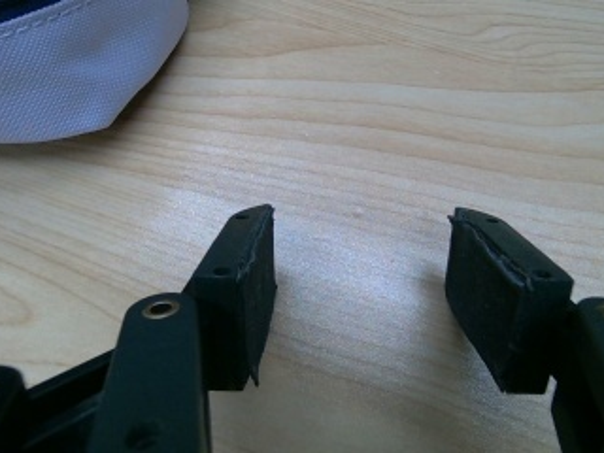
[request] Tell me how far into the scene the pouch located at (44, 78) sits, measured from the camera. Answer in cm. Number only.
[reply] 11.0
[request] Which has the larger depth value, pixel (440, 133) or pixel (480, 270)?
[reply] pixel (440, 133)
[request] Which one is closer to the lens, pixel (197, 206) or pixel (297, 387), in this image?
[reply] pixel (297, 387)
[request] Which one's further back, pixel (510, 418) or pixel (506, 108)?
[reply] pixel (506, 108)
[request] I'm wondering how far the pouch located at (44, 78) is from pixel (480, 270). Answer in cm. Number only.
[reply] 11.6
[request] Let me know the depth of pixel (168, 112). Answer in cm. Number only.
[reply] 14.4
